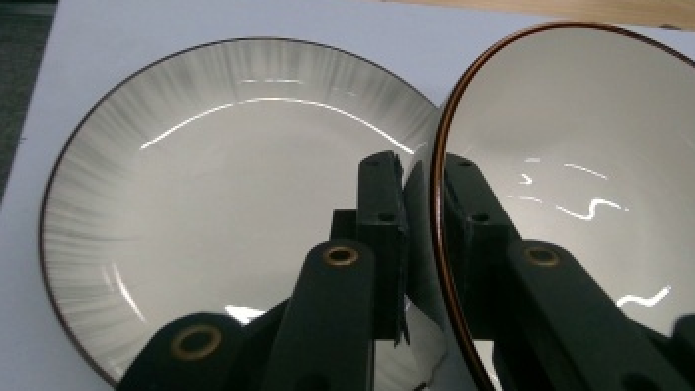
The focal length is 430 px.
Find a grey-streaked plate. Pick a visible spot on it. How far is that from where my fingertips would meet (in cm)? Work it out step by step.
Where the fingertips would meet: pixel (407, 192), depth: about 11.4 cm
Grey-streaked plate: pixel (226, 194), depth: about 20.2 cm
Ahead = object depth - fingertip depth = 20.2 - 11.4 = 8.8 cm
Right of the fingertips: about -7.7 cm
Down from the fingertips: about 0.7 cm
Distance = sqrt(ahead^2 + right^2 + down^2) = sqrt(8.8^2 + (-7.7)^2 + 0.7^2) = 11.7 cm
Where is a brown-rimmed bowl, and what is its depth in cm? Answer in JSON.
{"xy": [624, 214], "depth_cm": 13.6}
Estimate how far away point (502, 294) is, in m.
0.070
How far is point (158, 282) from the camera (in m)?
0.170
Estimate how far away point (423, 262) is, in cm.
7.7
